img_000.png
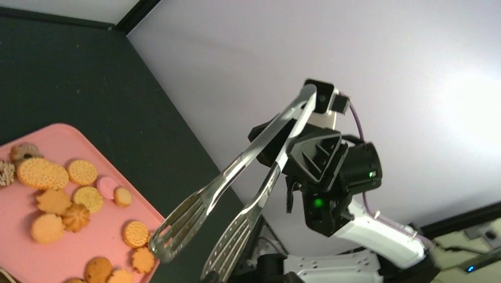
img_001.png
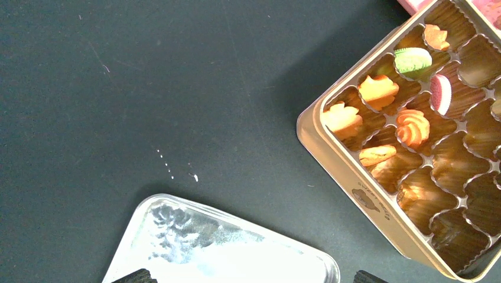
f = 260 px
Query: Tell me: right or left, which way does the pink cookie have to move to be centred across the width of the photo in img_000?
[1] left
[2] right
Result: 2
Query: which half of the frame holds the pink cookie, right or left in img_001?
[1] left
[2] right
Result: 2
